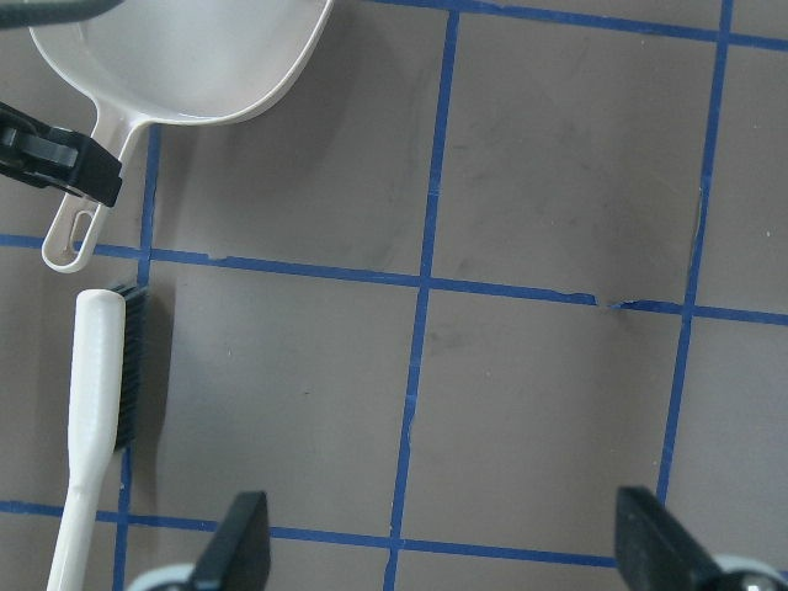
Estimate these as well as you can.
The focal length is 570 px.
| the brush handle at <100, 320> sideways correction | 10 inches left. |
| measured depth of the brush handle at <100, 320> | 17 inches. |
| Cam view up-or-down from the gripper axis for the brush handle at <100, 320> | Up. |
